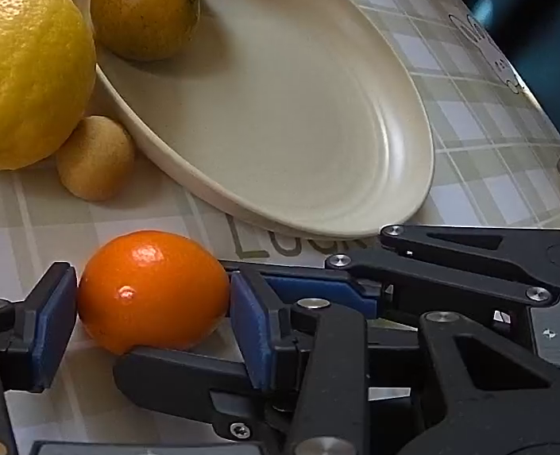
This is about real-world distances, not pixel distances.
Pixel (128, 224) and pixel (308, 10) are 186 mm apart.
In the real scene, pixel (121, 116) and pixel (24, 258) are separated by 57 mm, point to point.
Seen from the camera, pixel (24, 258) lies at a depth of 167 mm.
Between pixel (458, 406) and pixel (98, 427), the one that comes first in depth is pixel (458, 406).
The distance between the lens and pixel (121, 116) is 187 mm.
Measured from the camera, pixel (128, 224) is 196 mm away.
